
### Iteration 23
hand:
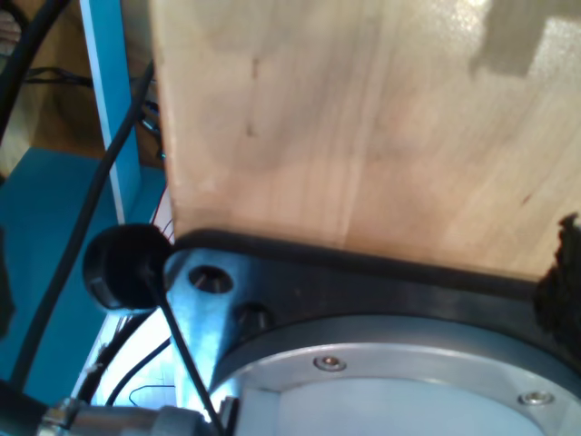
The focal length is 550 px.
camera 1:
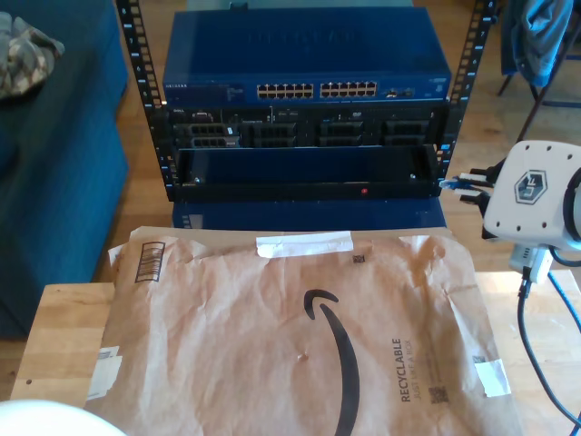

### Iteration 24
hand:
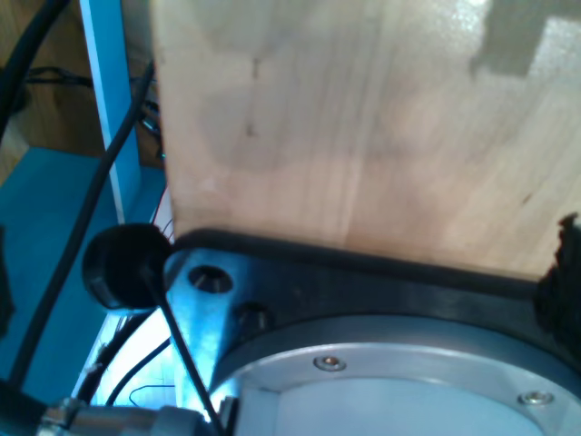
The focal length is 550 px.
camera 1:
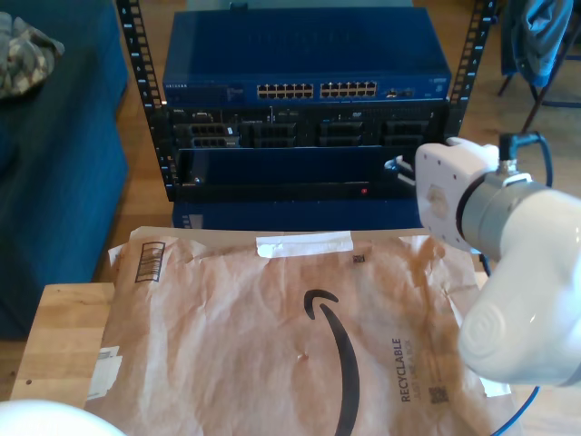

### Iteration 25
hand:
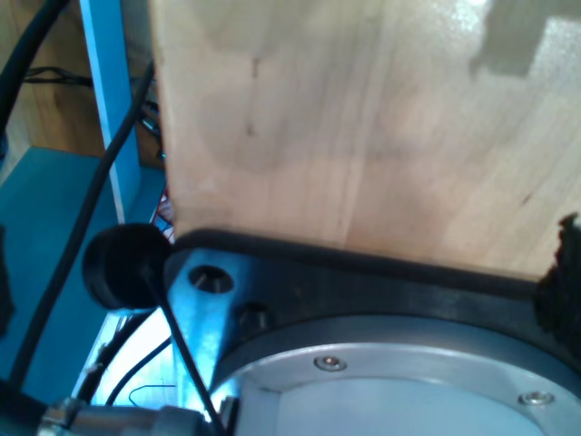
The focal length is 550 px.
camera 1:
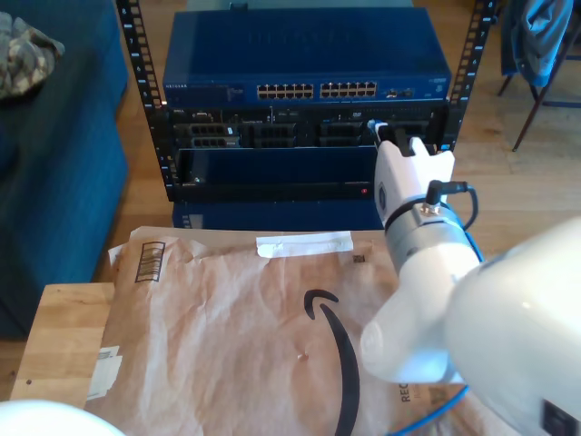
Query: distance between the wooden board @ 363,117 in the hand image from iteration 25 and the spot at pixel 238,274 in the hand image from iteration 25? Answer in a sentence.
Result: The wooden board @ 363,117 in the hand image from iteration 25 and the spot at pixel 238,274 in the hand image from iteration 25 are 0.055 metres apart.
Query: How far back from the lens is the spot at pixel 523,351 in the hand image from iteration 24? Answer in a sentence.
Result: By my estimate, the spot at pixel 523,351 in the hand image from iteration 24 is 0.142 metres from the camera.
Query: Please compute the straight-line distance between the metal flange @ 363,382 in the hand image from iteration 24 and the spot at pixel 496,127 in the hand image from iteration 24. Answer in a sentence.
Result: Between the metal flange @ 363,382 in the hand image from iteration 24 and the spot at pixel 496,127 in the hand image from iteration 24, the distance is 0.069 metres.
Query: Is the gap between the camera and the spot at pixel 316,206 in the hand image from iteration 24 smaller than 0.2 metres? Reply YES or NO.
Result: YES.
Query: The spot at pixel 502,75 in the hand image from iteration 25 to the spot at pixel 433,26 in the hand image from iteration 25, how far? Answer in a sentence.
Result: From the spot at pixel 502,75 in the hand image from iteration 25 to the spot at pixel 433,26 in the hand image from iteration 25 it is 0.016 metres.
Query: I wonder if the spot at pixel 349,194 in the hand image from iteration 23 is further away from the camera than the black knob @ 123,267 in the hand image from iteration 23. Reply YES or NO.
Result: NO.
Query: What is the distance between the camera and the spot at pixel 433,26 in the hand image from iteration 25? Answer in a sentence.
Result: By my estimate, the spot at pixel 433,26 in the hand image from iteration 25 is 0.094 metres from the camera.
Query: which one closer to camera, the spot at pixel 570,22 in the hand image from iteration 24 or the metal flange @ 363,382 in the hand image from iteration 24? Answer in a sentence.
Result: Comparing the spot at pixel 570,22 in the hand image from iteration 24 with the metal flange @ 363,382 in the hand image from iteration 24, the nearer to the camera is the spot at pixel 570,22 in the hand image from iteration 24.
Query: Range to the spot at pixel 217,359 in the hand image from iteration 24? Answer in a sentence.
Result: Seen from the camera, the spot at pixel 217,359 in the hand image from iteration 24 lies at a depth of 0.175 metres.
